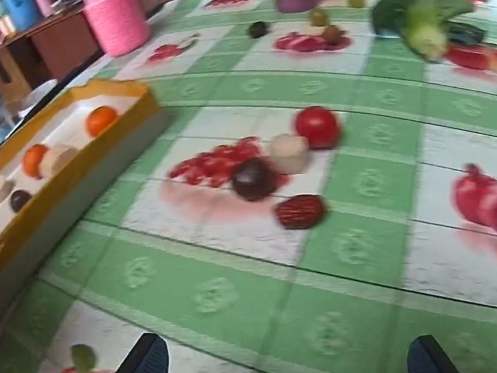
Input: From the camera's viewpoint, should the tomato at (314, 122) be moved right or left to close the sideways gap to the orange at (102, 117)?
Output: Left.
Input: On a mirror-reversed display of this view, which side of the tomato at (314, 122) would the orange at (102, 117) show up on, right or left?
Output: Right.
